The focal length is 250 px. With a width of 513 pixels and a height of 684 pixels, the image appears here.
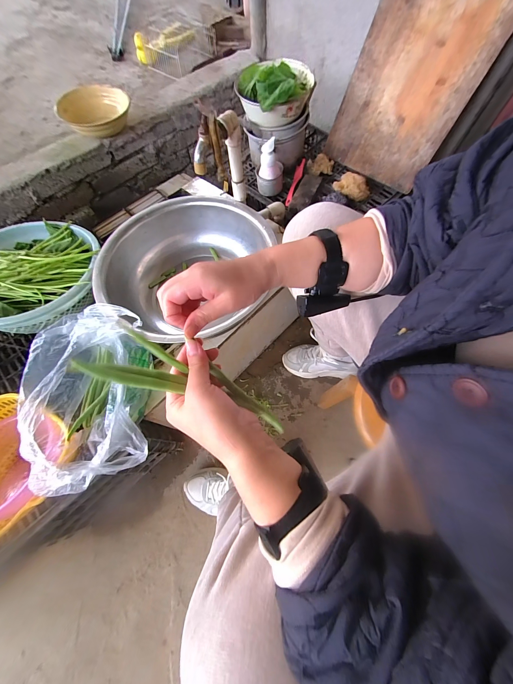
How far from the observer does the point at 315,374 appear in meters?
0.762

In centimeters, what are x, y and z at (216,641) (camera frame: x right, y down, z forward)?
(-3.5, 25.7, 21.3)

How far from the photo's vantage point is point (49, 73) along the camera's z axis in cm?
87.9

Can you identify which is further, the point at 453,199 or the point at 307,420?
the point at 307,420

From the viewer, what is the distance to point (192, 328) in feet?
0.849

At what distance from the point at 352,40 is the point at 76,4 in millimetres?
1206

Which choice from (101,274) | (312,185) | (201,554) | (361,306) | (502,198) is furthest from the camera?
(312,185)

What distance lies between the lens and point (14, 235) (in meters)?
0.596

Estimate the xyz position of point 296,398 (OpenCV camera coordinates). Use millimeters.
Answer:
(122, 173, 765)

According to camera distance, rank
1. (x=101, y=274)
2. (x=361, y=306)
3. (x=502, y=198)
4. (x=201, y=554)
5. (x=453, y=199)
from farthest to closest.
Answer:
(x=201, y=554) > (x=101, y=274) > (x=361, y=306) > (x=453, y=199) > (x=502, y=198)

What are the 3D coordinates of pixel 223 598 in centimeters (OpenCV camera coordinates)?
(-3.2, 24.5, 23.7)

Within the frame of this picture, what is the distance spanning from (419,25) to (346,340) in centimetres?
73.5

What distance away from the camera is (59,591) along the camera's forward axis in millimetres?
601

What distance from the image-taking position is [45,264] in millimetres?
523

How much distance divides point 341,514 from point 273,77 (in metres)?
0.885

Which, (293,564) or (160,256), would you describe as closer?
(293,564)

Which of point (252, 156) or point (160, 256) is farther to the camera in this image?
point (252, 156)

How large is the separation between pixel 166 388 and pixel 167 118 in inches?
37.27

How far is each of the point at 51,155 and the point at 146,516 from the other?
1009 mm

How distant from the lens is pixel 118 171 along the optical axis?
789 millimetres

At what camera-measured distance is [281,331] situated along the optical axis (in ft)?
2.737

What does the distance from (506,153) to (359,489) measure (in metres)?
0.371

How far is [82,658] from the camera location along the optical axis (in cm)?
55.2
